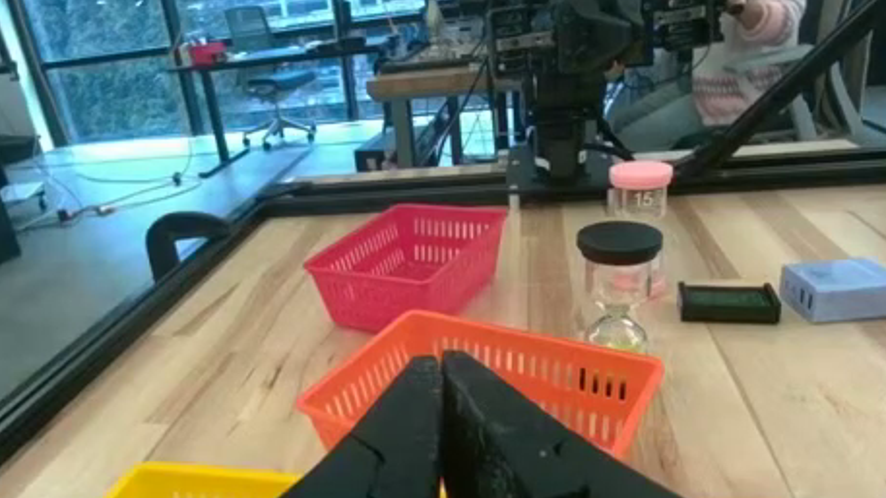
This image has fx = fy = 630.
Q1. If the camera image were mistakenly flipped horizontally, would the light-blue block near (840, 289) appear to the right or left of the gripper?
(a) right (b) left
A1. b

Q2. If the image gets a direction arrow showing which way the gripper must move to reach the light-blue block near (840, 289), does it point right or left?
(a) right (b) left
A2. a

Q3. Say the black round cap near (611, 241) is blown rightward. Does it drift toward the edge or the middle of the image?
(a) the middle (b) the edge
A3. b

Q4. Poking the black round cap near (611, 241) so it moves away from the image's vertical centre line: left or right side?
(a) right (b) left
A4. b

